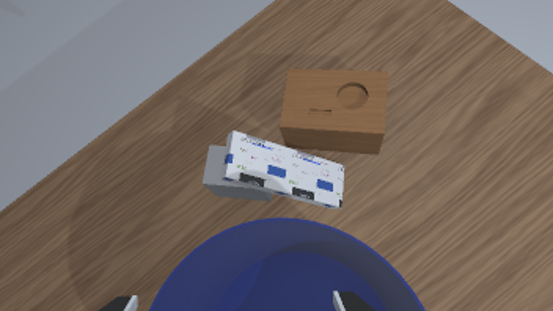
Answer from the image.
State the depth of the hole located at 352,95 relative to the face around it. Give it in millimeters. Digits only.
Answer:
10
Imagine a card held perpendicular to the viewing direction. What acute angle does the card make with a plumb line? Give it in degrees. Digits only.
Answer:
68
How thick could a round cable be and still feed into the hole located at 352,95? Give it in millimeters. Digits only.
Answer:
37
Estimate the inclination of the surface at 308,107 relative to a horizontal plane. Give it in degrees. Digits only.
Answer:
3
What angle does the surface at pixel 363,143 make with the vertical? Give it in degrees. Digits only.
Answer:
0
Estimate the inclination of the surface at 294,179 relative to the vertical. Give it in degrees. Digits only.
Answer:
52
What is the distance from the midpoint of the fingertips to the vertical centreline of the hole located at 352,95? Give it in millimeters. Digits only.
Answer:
244
